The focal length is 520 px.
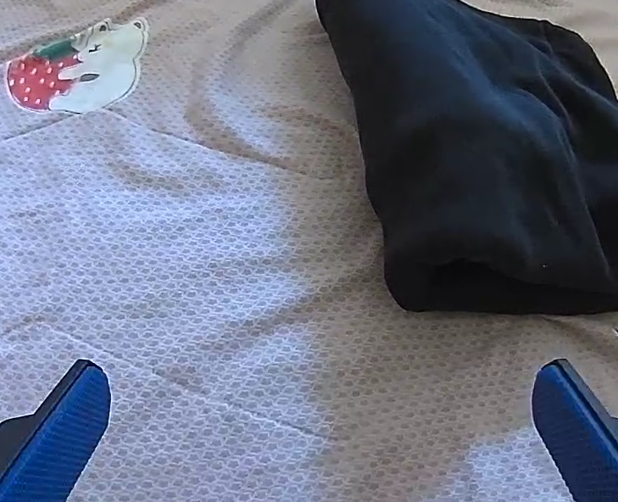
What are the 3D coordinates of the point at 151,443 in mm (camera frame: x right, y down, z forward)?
(-59, 73, 181)

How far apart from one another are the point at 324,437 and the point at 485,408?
72 millimetres

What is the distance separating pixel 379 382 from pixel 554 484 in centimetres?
9.4

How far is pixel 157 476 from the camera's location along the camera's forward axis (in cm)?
17.5

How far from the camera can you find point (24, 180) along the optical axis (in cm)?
23.7

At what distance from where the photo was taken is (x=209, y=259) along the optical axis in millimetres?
229

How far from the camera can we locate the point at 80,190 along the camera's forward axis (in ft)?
0.786

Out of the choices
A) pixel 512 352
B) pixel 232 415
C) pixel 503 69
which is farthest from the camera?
pixel 503 69

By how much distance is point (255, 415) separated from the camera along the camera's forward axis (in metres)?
0.194

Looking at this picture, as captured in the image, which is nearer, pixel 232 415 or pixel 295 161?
pixel 232 415

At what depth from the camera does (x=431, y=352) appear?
0.221 m

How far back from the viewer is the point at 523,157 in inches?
8.27

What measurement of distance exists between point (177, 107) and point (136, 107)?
0.077 ft

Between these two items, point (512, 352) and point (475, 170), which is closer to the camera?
point (475, 170)

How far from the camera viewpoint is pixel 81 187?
24.0cm

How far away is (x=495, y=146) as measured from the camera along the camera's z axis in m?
0.205

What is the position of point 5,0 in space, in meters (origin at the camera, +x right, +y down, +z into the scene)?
(-0.224, -0.180, 0.303)

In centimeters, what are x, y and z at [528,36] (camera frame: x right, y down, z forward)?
(15.0, -14.6, 31.3)

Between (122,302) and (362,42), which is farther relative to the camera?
(362,42)

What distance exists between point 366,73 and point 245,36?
0.390 ft

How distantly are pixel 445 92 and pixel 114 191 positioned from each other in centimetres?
16.3

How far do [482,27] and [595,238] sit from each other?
13.8 cm

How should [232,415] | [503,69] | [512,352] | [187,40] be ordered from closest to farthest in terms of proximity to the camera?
[232,415] → [512,352] → [503,69] → [187,40]
